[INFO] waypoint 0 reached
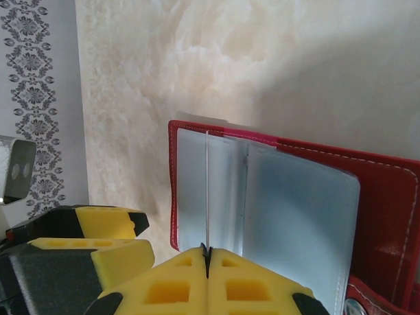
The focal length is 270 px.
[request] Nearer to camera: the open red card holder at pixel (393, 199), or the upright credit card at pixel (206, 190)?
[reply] the open red card holder
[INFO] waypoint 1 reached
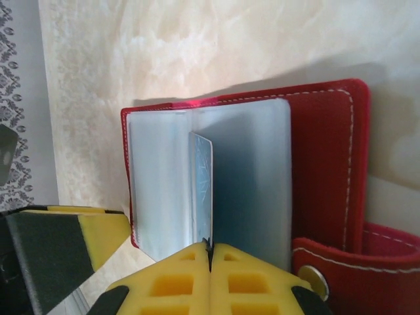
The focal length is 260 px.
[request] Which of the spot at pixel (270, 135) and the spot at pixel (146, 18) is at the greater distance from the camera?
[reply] the spot at pixel (146, 18)
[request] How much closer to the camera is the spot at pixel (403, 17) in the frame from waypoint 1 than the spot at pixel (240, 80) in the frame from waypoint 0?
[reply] 8.4 centimeters
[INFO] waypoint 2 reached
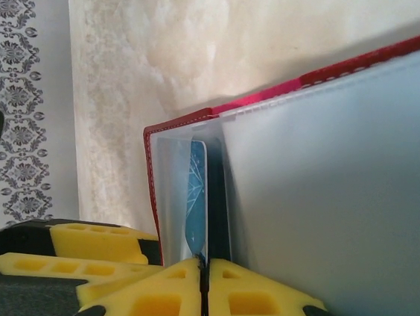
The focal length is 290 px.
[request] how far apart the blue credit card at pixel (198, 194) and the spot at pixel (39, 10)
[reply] ~44.1 centimeters
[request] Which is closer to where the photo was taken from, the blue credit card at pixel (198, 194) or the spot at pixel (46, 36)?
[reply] the blue credit card at pixel (198, 194)
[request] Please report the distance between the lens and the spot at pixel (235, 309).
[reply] ~7.0 centimeters
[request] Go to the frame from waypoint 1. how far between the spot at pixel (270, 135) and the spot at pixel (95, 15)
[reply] ~23.1 centimeters
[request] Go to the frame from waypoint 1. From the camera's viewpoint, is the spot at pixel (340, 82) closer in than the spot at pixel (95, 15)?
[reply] yep
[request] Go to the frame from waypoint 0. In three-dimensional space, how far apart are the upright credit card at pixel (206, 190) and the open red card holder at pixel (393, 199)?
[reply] ~10.1 centimeters
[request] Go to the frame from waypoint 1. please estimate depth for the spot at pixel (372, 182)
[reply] ~7.4 centimeters
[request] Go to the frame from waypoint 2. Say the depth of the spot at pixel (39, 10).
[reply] ~40.6 centimeters
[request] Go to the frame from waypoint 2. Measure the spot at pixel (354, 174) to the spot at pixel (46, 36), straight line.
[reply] ~47.9 centimeters
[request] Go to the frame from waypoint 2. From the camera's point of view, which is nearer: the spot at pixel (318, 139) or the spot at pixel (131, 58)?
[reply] the spot at pixel (318, 139)
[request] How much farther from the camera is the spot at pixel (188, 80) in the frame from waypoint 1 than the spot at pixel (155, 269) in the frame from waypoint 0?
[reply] 6.2 centimeters
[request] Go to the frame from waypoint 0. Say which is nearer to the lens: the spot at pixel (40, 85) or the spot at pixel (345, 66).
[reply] the spot at pixel (345, 66)
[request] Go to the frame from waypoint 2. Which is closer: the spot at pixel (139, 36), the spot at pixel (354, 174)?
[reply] the spot at pixel (354, 174)
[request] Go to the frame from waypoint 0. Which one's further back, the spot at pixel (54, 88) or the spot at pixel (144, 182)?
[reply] the spot at pixel (54, 88)
